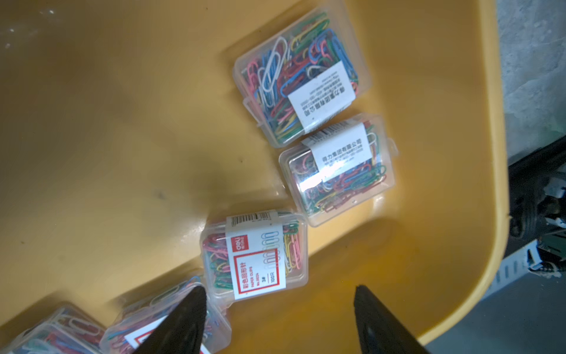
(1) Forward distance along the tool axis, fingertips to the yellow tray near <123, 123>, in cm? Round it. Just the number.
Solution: 6
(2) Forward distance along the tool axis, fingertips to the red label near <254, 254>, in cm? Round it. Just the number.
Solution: 3
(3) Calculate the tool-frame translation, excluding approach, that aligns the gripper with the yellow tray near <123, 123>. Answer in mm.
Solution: left 95, up 63
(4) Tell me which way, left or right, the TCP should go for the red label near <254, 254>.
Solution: left
